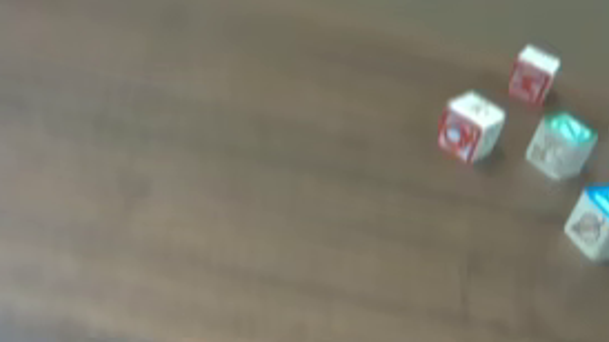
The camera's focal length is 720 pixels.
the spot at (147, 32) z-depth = 50 centimeters
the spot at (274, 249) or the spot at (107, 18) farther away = the spot at (107, 18)
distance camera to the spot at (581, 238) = 40 centimeters
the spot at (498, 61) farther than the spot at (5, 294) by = 28 centimeters
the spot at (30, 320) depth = 29 centimeters
